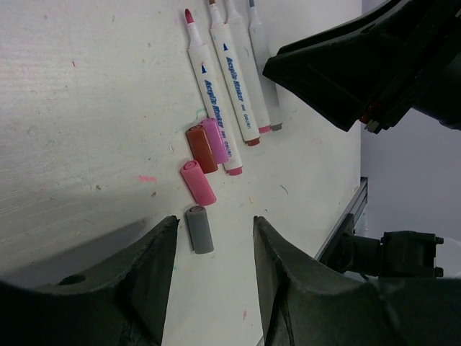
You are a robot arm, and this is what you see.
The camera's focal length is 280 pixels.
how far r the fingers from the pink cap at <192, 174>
3.9 centimetres
